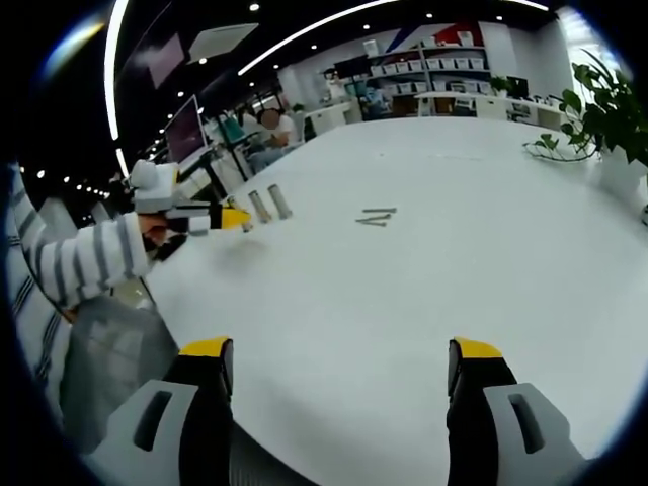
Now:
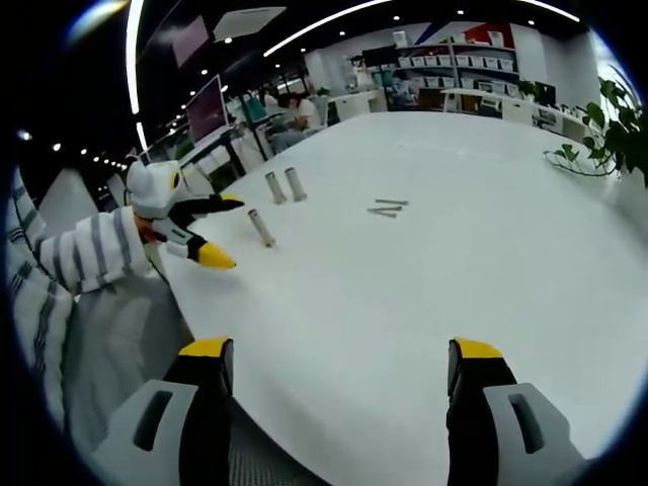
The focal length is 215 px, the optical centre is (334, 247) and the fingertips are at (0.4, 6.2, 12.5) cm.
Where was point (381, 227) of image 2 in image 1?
[370, 236]
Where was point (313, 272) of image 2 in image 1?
[307, 287]
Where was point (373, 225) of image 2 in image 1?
[362, 235]
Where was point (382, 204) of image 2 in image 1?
[370, 213]
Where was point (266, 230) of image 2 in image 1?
[253, 249]
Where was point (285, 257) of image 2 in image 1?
[274, 274]
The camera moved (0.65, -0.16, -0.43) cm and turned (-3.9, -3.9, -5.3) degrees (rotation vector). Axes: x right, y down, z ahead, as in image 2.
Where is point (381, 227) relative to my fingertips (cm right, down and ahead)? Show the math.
Same point in image 1: (370, 236)
Lens distortion: small
Corrected for the turn = (370, 236) rotated by (3.9, 3.9, 5.3) degrees = (387, 225)
Shift in x = 387 - 381 = 6 px, too small to triangulate
Depth by eye ~ 28.0 cm
Right of the camera ~ 6.3 cm
Down from the camera ~ -2.7 cm
From the fingertips = (right, down, depth) - fingertips = (6.3, -2.7, 28.0) - (0.4, 6.2, 12.5) = (5.9, -8.9, 15.5) cm
Between the fingers? no
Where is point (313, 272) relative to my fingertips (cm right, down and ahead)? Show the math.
Same point in image 1: (307, 287)
Lens distortion: small
Corrected for the turn = (307, 287) rotated by (3.9, 3.9, 5.3) degrees = (319, 270)
Shift in x = 319 - 313 = 6 px, too small to triangulate
Depth by eye ~ 25.2 cm
Right of the camera = (x - centre x) * depth / focal length = (313 - 334) * 25.2 / 215 = -2.5 cm
Down from the camera = (y - centre y) * depth / focal length = (272 - 247) * 25.2 / 215 = 2.9 cm
From the fingertips = (right, down, depth) - fingertips = (-2.5, 2.9, 25.2) - (0.4, 6.2, 12.5) = (-2.9, -3.3, 12.7) cm
Between the fingers? no
